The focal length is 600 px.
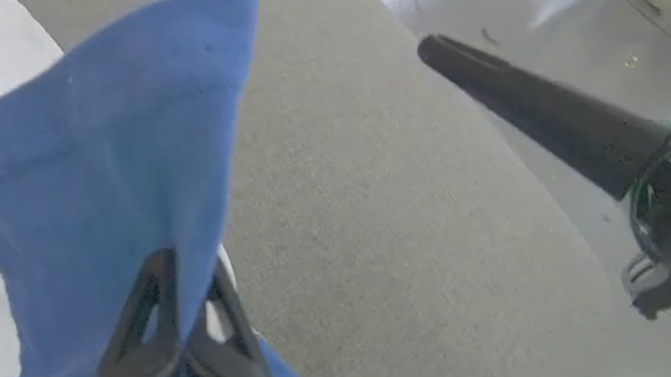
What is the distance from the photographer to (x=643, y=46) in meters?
2.179

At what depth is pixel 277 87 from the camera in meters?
0.431

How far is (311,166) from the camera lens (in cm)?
40.4

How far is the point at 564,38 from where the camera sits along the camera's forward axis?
1900mm

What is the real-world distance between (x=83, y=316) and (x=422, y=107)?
43.2 centimetres

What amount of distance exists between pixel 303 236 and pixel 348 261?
33mm

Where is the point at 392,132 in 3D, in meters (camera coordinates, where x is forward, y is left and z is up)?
(0.483, -0.039, 0.042)

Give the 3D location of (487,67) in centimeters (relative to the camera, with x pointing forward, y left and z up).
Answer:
(23.1, -5.0, 4.1)

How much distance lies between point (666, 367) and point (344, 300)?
48.19 inches

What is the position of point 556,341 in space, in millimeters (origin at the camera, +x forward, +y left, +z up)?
(470, -150, -107)

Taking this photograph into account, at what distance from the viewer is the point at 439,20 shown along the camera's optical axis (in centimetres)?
156.7

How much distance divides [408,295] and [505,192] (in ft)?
0.586

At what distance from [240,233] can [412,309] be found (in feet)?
0.409

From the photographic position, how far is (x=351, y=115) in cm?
46.5

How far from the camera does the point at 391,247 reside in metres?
0.410

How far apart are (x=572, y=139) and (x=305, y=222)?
17.6 cm

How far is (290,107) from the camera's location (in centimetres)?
42.7

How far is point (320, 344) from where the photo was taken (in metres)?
0.333
